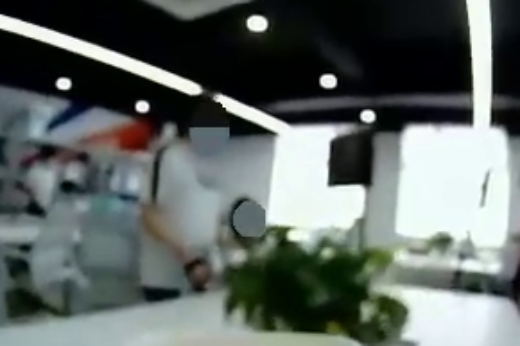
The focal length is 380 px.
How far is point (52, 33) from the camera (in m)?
2.977
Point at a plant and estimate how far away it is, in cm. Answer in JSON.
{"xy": [291, 285], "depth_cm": 65.8}
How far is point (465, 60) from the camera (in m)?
3.152
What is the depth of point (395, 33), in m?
2.999
